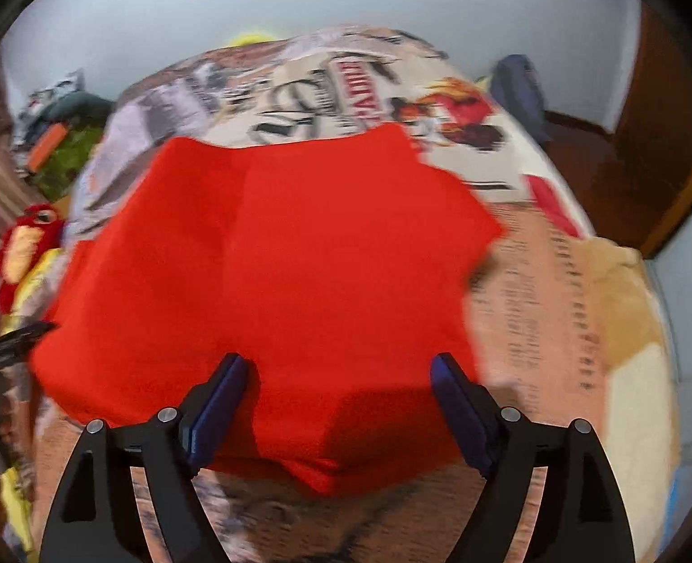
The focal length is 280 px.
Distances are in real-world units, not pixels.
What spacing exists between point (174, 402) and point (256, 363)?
43 mm

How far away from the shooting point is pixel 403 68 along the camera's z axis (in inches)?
12.57

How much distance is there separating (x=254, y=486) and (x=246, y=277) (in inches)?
4.19

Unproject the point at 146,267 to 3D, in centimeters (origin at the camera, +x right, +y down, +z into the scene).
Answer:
(-10.9, -0.8, 12.4)

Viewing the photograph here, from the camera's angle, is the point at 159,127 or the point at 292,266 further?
the point at 159,127

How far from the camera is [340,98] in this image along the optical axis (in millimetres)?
304

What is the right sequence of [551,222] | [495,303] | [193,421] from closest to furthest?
[193,421], [495,303], [551,222]

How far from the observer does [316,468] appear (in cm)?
9.8

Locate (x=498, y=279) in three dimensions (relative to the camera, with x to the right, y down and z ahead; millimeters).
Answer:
(100, -2, 162)

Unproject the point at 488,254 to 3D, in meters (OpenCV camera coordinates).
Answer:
(0.097, -0.018, 0.171)

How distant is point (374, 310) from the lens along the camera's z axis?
131mm

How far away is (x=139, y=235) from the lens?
0.130m

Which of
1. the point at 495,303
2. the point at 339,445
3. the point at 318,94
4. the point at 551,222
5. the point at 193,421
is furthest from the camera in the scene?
the point at 318,94

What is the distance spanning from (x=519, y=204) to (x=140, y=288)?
0.273 meters

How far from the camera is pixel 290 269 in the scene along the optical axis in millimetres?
141

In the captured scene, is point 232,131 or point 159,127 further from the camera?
point 159,127

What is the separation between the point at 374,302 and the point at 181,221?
123mm

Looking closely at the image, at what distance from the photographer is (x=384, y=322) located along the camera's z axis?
5.05 inches

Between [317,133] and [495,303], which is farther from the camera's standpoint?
[317,133]

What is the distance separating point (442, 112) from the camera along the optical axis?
0.306m

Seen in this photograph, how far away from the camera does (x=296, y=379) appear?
0.112 metres

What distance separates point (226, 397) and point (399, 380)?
71 millimetres

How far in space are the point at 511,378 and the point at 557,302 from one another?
0.060 metres
